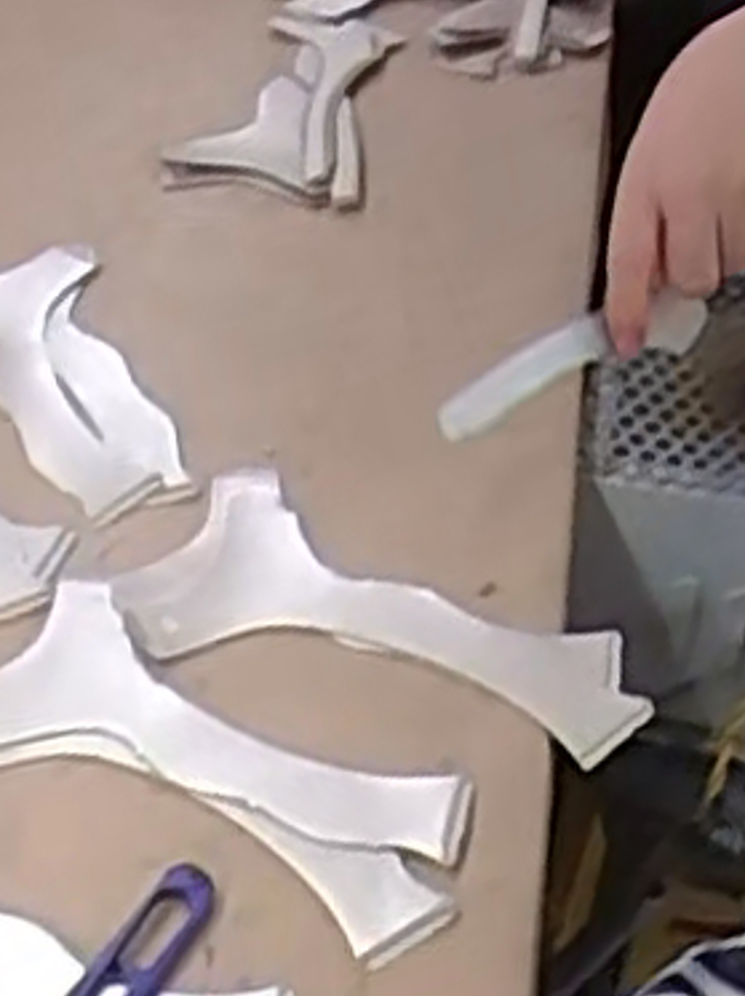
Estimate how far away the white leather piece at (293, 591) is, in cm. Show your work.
Edge pixels: (118, 577), (653, 714)
True span ≈ 20.8 cm
Span in pixels = √((653 - 118)² + (714 - 577)²) = 552 px
Focal length ≈ 1730 px
Depth = focal length · true span / span in pixels = 1730 · 20.8 / 552 = 65.2 cm
